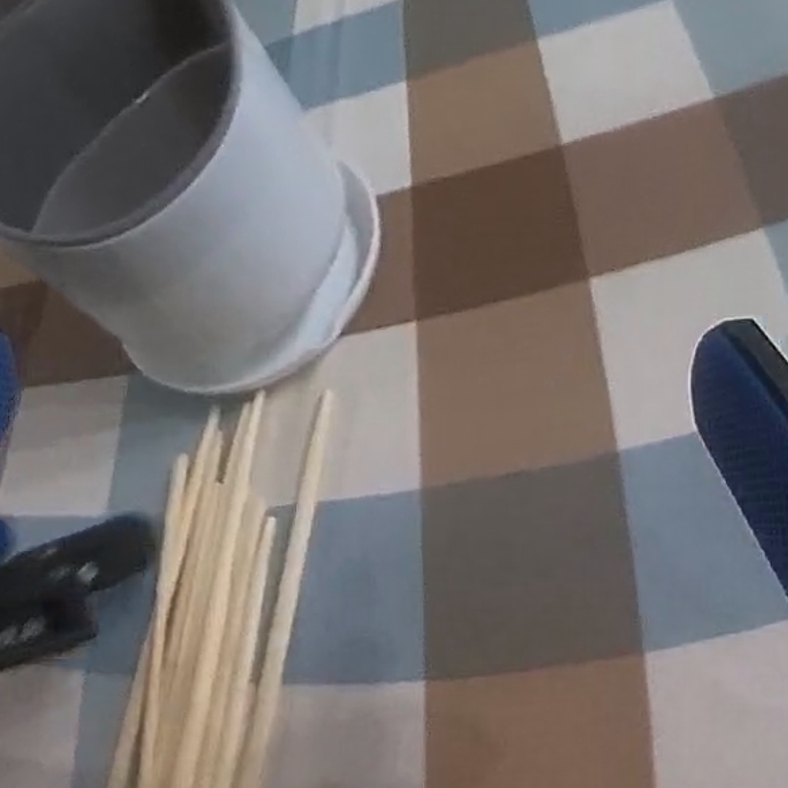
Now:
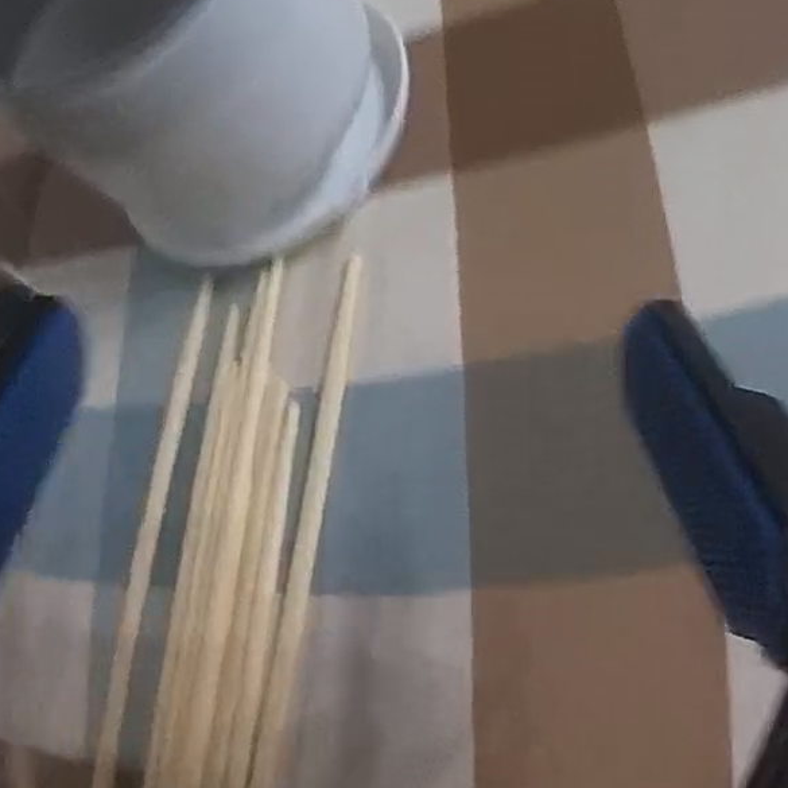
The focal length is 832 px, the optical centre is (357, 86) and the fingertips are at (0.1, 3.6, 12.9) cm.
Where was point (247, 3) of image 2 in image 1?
[235, 168]
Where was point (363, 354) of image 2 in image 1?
[333, 478]
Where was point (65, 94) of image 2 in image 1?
[75, 245]
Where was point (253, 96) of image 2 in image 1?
[240, 250]
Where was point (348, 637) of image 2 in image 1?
[314, 723]
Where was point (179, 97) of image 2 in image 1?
[175, 250]
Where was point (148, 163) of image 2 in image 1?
[145, 306]
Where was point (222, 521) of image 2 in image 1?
[204, 622]
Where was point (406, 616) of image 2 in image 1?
[367, 704]
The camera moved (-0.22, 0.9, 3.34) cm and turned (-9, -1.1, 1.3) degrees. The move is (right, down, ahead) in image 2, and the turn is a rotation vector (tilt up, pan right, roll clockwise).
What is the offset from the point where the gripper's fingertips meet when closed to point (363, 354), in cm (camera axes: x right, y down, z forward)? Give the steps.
In image 1: (333, 478)
Lens distortion: too large to triangulate
Estimated depth ≈ 23.3 cm
Right of the camera ≈ 0.2 cm
Down from the camera ≈ 7.8 cm
From the fingertips = (right, down, depth) - fingertips = (0.2, 7.8, 23.3) - (0.1, 3.6, 12.9) = (0.1, 4.2, 10.4) cm
Between the fingers? no
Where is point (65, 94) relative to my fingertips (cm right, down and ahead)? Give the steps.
In image 1: (75, 245)
Lens distortion: too large to triangulate
Estimated depth ≈ 19.0 cm
Right of the camera ≈ -7.0 cm
Down from the camera ≈ 0.2 cm
From the fingertips = (right, down, depth) - fingertips = (-7.0, 0.2, 19.0) - (0.1, 3.6, 12.9) = (-7.1, -3.4, 6.1) cm
Between the fingers? no
